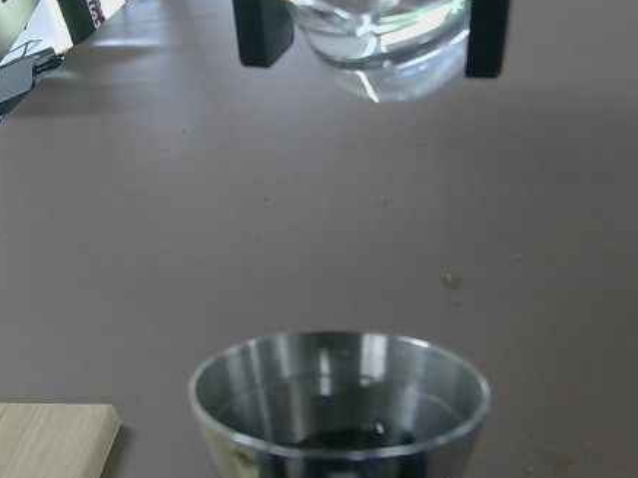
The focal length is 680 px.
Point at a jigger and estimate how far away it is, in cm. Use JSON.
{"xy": [339, 436], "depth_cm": 12.7}
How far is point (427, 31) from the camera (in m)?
0.170
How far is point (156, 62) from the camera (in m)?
0.845
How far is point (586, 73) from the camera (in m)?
0.628
